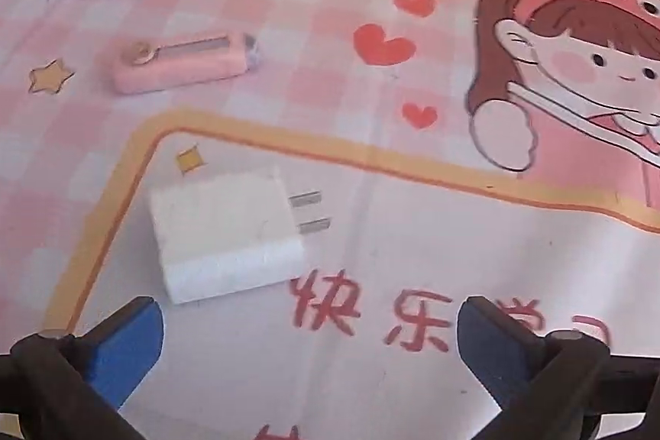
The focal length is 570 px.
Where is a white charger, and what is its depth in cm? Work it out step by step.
Position in the image: (231, 232)
Edges: (158, 247), (295, 218)
Size in pixels = sqrt((295 - 158)^2 + (247 - 218)^2) = 140 px
Actual size ≈ 5.0 cm
Depth = focal length * actual size / size in pixels = 570 * 5.0 / 140 = 20.4 cm
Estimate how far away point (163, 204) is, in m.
0.20
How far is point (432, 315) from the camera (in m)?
0.21
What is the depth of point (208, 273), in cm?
19.5
